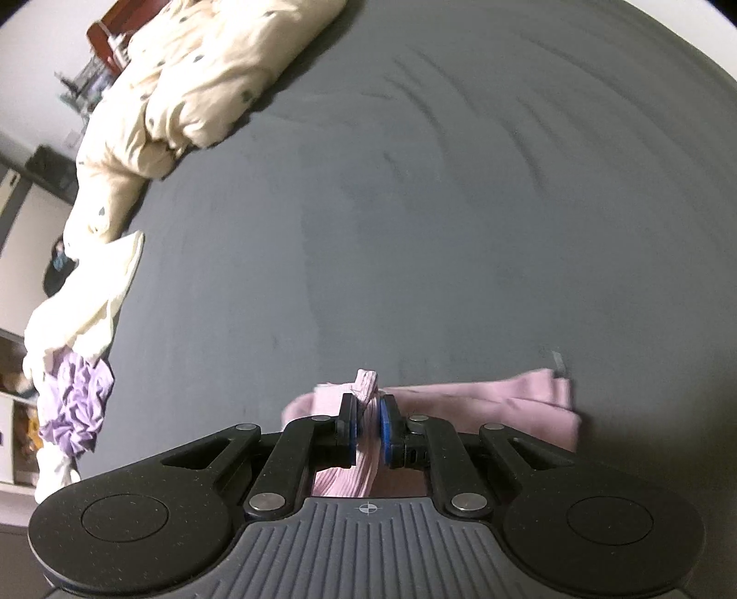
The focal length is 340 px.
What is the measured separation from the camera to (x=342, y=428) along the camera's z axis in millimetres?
95

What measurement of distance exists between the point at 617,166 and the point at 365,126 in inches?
10.65

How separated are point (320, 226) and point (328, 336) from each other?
116 millimetres

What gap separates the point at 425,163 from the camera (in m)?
0.29

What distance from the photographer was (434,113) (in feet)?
1.02

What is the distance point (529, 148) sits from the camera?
250 mm

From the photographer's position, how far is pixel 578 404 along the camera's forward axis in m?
0.18

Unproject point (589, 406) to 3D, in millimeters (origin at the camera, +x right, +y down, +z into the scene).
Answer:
(143, 56, 182)

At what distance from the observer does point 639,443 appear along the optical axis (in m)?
0.16

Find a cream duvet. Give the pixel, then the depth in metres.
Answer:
(207, 79), 0.398 metres

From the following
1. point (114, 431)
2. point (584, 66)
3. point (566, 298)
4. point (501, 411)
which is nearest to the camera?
point (501, 411)

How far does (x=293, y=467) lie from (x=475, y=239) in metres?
0.23

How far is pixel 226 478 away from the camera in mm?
62

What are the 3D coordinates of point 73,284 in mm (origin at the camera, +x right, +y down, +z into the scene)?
(-613, -72, 515)

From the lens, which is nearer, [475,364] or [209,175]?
[475,364]

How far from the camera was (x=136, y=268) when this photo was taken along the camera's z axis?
50.4 centimetres

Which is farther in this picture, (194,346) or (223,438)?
(194,346)

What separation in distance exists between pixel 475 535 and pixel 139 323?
54.2 cm

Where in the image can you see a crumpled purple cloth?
(74, 406)
